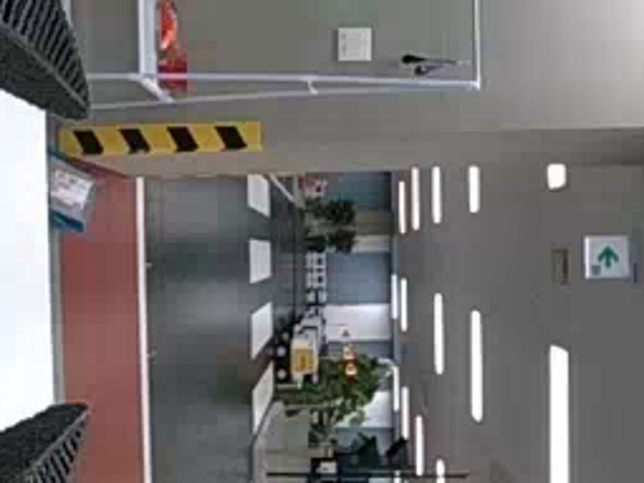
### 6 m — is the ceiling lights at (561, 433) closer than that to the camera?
yes

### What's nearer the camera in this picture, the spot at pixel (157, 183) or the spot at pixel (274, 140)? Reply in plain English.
That's the spot at pixel (274, 140).

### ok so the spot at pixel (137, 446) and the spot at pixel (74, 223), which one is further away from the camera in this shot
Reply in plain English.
The spot at pixel (137, 446), by depth.

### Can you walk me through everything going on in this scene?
The picture is turned on its side and shows a large indoor space with a grey floor, a reddish strip and white dashed markings. A grey wall or pillar with yellow-and-black hazard striping stands along one side, while green plants and assorted equipment fill the background. Long white lights run across the grey ceiling, where a sign with a green arrow also hangs, and dark ridged gripper fingers poke in at the edge.

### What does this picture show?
It shows a sideways view of a spacious indoor area with a marked floor, leafy plants, strip lights overhead and a hazard-striped wall or pillar, with gripper fingers at the edge.

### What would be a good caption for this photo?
A gripper's sideways view of a brightly lit indoor space with plants and floor markings.

